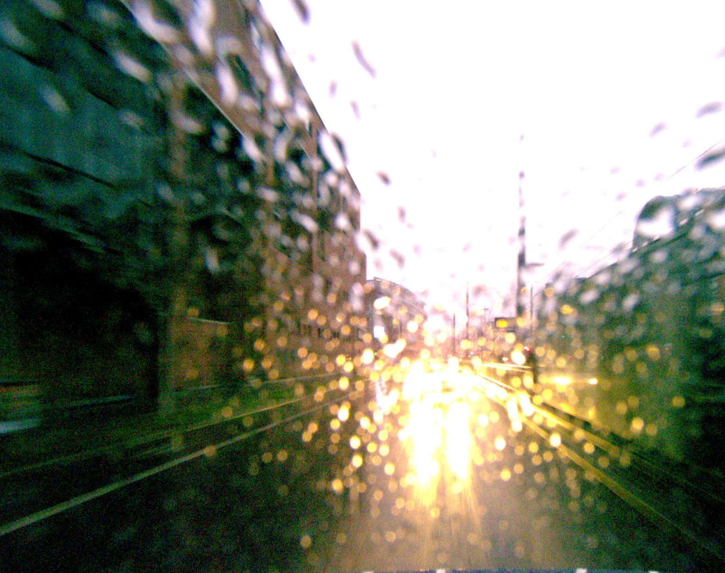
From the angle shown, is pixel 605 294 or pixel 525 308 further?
pixel 525 308

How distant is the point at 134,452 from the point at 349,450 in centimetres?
436

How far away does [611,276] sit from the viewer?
5.95 m

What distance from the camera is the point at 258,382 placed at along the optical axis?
80.4 ft

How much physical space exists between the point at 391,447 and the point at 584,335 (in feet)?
13.7

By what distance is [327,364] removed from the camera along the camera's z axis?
3639 centimetres

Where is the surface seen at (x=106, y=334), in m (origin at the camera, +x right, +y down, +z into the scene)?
(-8.29, 1.75, 15.76)

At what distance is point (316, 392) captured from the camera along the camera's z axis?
21.0 meters

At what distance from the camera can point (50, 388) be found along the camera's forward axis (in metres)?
13.6

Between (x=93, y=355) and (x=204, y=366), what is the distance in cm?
613

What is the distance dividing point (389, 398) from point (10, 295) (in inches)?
460

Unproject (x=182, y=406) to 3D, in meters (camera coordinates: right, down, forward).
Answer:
(-6.01, 4.20, 15.21)

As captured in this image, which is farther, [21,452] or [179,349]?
[179,349]

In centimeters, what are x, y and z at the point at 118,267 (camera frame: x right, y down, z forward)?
(-577, -32, 1178)

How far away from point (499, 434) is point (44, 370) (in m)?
12.9

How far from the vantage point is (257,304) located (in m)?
25.7

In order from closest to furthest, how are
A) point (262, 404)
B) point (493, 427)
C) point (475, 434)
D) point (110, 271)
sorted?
1. point (475, 434)
2. point (493, 427)
3. point (110, 271)
4. point (262, 404)

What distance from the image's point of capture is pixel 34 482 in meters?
6.91

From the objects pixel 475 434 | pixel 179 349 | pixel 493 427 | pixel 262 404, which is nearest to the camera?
pixel 475 434

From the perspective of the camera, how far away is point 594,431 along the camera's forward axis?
6136mm

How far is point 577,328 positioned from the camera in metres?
7.53

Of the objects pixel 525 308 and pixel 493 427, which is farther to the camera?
pixel 525 308

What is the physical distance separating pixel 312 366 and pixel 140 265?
22.1 m
